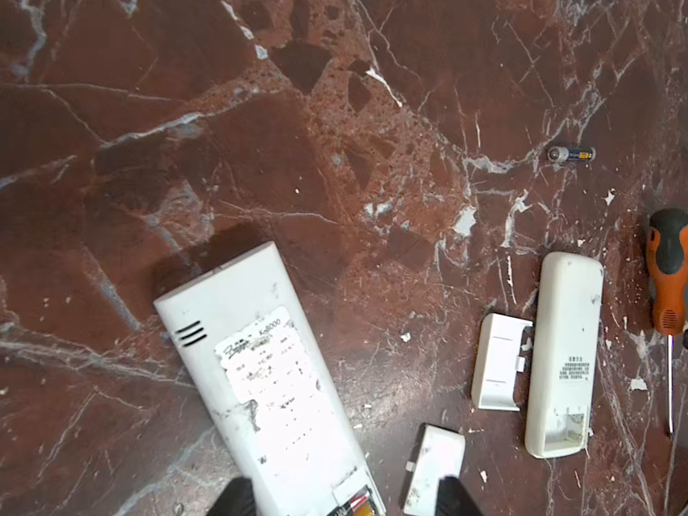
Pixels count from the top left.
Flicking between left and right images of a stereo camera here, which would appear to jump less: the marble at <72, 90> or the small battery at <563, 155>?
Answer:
the small battery
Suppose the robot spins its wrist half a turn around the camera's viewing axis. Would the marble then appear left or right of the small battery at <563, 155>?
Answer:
right
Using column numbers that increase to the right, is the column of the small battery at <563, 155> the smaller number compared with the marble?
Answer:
no
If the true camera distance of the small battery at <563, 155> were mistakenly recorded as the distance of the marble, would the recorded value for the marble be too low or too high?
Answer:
too high
